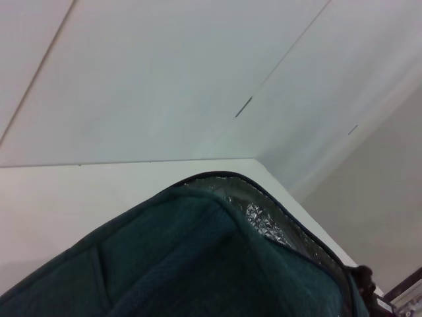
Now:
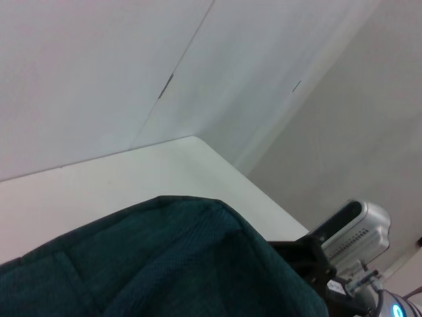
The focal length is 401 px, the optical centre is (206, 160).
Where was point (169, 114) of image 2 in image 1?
[239, 133]
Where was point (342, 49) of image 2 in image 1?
[400, 102]
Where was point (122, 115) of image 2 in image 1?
[204, 126]
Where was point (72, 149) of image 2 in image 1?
[161, 149]
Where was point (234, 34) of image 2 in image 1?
[308, 70]
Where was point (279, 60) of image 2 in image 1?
[341, 101]
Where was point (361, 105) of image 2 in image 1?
[414, 158]
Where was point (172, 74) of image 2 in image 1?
[251, 97]
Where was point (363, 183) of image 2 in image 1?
[408, 236]
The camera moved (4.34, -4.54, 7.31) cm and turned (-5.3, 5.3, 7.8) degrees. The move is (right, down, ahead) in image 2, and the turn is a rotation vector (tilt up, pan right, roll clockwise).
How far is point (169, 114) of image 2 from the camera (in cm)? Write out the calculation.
Same point in image 1: (239, 133)
Lens distortion: small
Without the rotation = (239, 133) rotated by (5.3, -5.3, -7.8) degrees = (196, 94)
Disparity in x = 196 − 169 = 27 px
Pixels from centre = 196 − 206 = -10 px
Depth = (focal length × move right − pixels from centre × move ahead) ÷ disparity = (401 × 4.34 − (-10) × 7.31) ÷ 27 = (1740.34 − (-73.1)) ÷ 27 = 1813.44 ÷ 27 = 67.2 cm
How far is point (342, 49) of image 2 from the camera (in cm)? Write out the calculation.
Same point in image 1: (400, 102)
Lens distortion: small
Without the rotation = (400, 102) rotated by (5.3, -5.3, -7.8) degrees = (348, 44)
Disparity in x = 348 − 342 = 6 px, too small to triangulate
Estimated depth ≈ 148.7 cm
